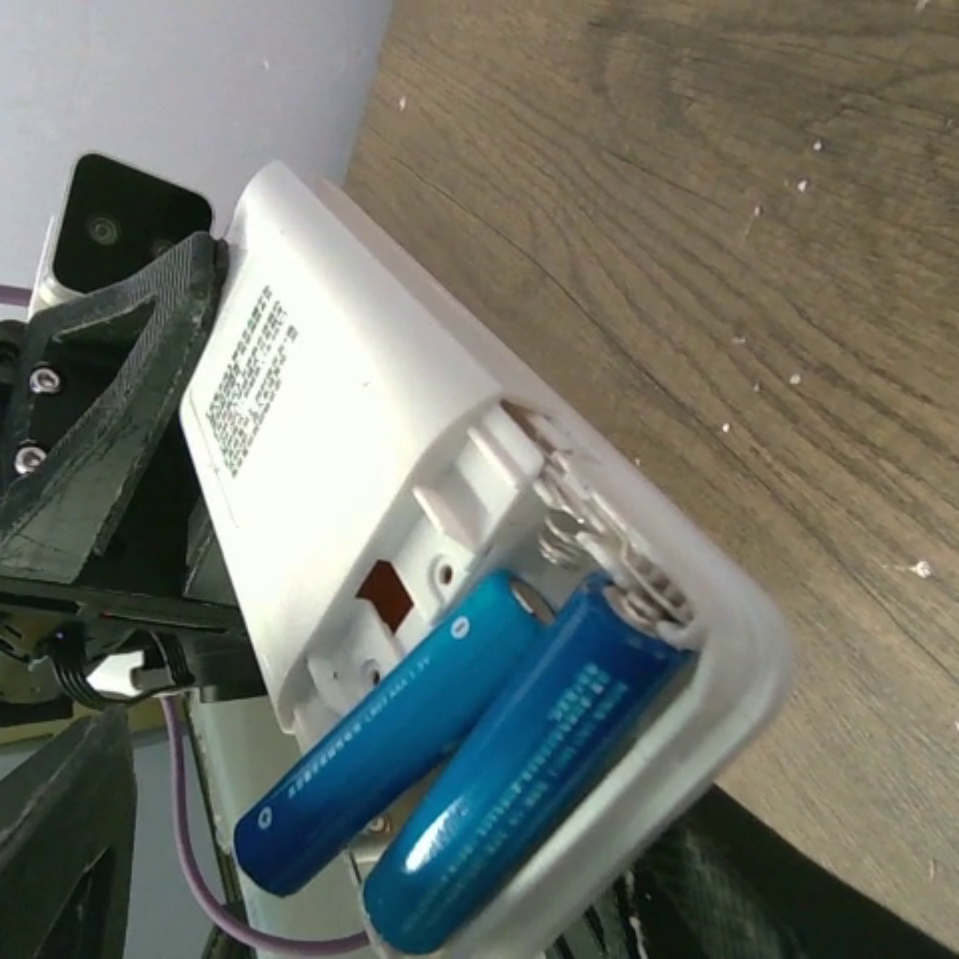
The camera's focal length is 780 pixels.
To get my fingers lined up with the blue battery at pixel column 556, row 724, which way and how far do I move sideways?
Right: 1.3 centimetres
